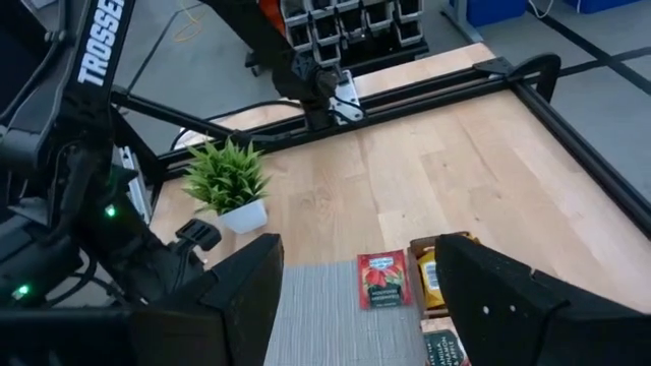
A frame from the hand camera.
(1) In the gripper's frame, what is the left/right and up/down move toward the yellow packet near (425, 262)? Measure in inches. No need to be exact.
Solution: The in-plane displacement from the gripper axis to the yellow packet near (425, 262) amounts to 4 in right and 7 in down.
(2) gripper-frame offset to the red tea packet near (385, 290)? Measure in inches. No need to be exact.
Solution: It's 2 in right, 9 in down and 10 in forward in the gripper's frame.
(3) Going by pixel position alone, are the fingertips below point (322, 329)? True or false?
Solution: False.
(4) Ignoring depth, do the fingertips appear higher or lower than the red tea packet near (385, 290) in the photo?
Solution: The fingertips are higher in the photo.
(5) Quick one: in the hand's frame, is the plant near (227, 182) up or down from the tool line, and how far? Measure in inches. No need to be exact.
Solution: In the gripper's own frame, the vertical correction needed to align with the plant near (227, 182) is 4 in down.
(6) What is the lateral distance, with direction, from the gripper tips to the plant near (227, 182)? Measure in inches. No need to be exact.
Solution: Should be 6 in left.
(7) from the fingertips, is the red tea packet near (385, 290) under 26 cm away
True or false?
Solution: false
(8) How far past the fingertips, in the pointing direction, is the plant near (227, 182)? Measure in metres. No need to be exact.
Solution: Around 0.34 m forward.
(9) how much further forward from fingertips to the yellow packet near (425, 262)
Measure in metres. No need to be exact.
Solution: Close to 0.24 m.
